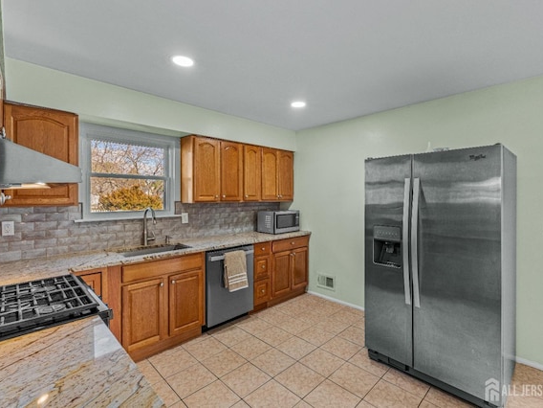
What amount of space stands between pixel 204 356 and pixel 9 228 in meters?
1.90

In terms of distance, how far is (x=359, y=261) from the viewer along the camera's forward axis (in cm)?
358

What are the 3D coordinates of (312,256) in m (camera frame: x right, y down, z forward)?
(0.58, 0.74, 4.14)

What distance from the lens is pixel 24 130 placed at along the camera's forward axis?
7.25ft

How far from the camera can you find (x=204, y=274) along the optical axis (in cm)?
297

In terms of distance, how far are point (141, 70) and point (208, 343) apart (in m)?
2.47

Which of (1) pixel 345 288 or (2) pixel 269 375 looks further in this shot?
(1) pixel 345 288

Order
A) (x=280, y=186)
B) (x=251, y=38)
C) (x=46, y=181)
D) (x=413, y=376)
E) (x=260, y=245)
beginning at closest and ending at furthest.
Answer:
1. (x=46, y=181)
2. (x=251, y=38)
3. (x=413, y=376)
4. (x=260, y=245)
5. (x=280, y=186)

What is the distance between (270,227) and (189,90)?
1975 millimetres

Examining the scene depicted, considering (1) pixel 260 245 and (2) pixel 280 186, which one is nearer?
(1) pixel 260 245

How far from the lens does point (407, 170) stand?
2215mm

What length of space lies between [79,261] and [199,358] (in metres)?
1.27

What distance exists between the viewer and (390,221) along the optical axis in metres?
2.32

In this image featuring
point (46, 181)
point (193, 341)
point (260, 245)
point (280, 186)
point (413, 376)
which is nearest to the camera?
point (46, 181)

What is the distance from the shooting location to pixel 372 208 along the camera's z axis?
7.99 ft

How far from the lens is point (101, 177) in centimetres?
293

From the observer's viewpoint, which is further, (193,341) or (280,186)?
(280,186)

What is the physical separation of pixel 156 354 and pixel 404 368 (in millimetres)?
2129

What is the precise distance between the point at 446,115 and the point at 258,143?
2.15 meters

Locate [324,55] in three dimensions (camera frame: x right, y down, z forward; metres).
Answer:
(0.37, -1.04, 2.03)

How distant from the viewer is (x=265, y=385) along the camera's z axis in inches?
86.6

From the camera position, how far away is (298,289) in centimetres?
406

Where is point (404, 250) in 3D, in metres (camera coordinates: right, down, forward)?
(1.03, 0.36, 2.21)
